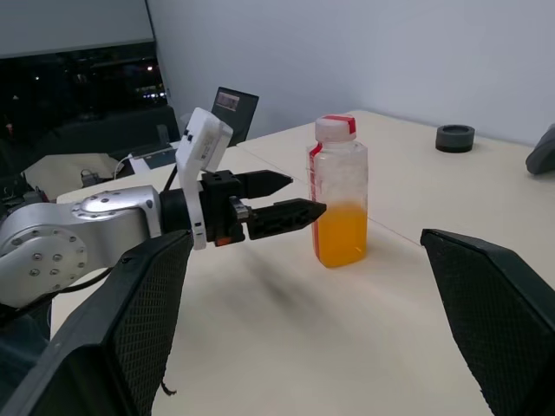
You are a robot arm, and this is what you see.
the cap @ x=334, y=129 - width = 26 millimeters
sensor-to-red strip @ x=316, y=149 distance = 335 millimeters
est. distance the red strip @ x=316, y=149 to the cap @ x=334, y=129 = 26 millimeters
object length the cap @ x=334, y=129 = 38 millimeters
